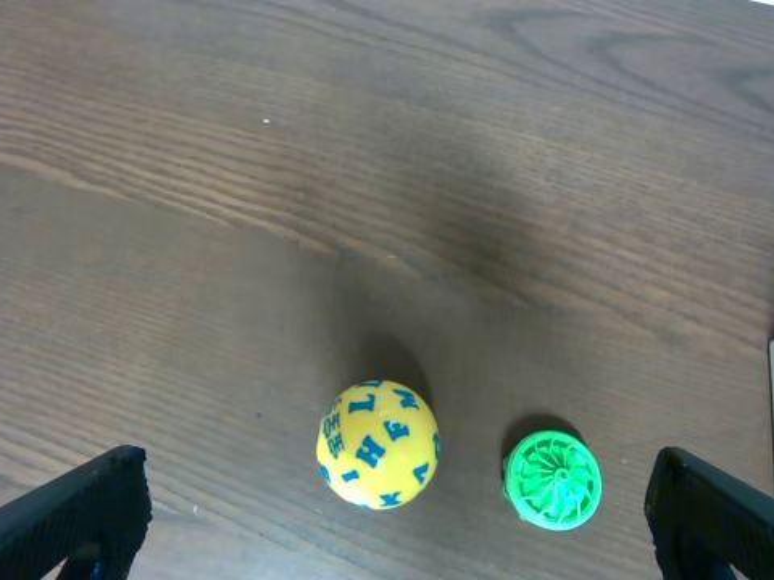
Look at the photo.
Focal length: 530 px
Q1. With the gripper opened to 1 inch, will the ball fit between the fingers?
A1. no

